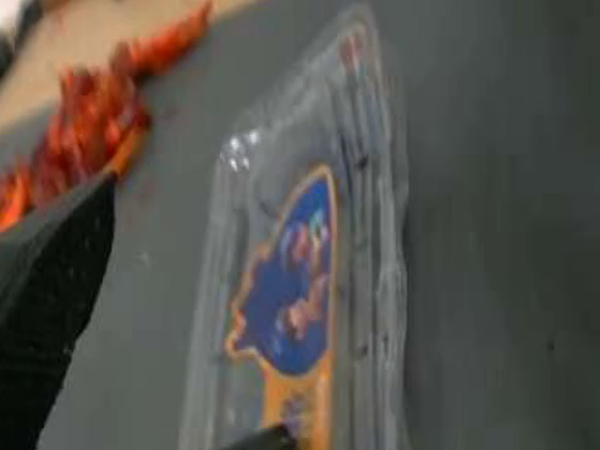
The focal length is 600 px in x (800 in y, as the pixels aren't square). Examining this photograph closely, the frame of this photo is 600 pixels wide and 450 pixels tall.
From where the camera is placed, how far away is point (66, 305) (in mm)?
98

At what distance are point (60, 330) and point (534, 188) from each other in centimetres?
19.9

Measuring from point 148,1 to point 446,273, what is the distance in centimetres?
47.4

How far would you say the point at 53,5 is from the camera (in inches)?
31.32

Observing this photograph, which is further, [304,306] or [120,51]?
[120,51]

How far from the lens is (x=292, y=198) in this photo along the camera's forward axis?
0.313 metres

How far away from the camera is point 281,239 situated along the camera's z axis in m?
0.302

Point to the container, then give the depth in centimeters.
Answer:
[308,275], 27.8 centimeters

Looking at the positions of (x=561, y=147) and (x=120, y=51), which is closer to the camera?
(x=561, y=147)

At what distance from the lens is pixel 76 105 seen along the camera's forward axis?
49.9 cm

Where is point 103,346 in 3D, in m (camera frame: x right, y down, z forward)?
(-0.113, 0.052, 0.348)

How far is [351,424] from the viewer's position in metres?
0.233

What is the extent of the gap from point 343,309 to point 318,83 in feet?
0.424

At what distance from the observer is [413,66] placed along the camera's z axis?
32.4 centimetres

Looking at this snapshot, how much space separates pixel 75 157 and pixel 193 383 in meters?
0.221

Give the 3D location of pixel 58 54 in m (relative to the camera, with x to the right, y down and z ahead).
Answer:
(-0.283, -0.150, 0.689)

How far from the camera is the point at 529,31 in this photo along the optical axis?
28.7 centimetres

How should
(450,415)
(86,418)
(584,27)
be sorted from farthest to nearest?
(86,418) → (584,27) → (450,415)
